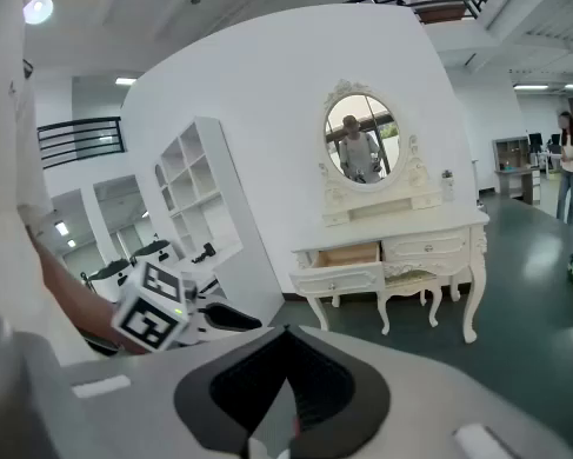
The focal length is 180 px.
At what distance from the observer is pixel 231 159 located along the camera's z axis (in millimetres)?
1490

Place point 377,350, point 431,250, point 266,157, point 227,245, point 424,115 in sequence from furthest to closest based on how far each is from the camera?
point 227,245 → point 266,157 → point 424,115 → point 431,250 → point 377,350

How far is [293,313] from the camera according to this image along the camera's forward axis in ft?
4.947

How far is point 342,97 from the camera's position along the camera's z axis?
0.912m

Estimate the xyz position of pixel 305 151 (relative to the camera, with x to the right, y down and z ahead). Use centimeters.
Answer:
(12.7, -54.3, 117.2)

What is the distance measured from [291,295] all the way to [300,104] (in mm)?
1634

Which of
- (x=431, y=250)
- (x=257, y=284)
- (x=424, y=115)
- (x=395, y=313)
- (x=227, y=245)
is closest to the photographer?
(x=431, y=250)

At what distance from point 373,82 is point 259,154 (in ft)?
3.082

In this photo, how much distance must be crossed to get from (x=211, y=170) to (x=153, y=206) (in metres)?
1.985

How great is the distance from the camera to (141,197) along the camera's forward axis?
277.5 centimetres

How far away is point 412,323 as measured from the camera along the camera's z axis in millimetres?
919

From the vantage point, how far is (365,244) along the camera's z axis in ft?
2.747

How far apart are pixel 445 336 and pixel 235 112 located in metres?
2.188

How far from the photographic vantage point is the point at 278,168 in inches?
51.99

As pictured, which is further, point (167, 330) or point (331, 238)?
point (331, 238)

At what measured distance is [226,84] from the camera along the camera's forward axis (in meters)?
1.268

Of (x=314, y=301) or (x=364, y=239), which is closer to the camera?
(x=364, y=239)

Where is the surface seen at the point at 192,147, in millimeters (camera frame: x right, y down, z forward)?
(-871, -762, 1472)

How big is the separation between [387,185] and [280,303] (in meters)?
1.394

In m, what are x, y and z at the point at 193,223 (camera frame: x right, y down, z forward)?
(-1.005, -0.076, 1.806)

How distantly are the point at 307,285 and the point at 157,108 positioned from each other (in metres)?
2.792

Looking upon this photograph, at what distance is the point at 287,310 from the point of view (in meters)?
1.589

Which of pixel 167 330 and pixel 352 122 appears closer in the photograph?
pixel 167 330
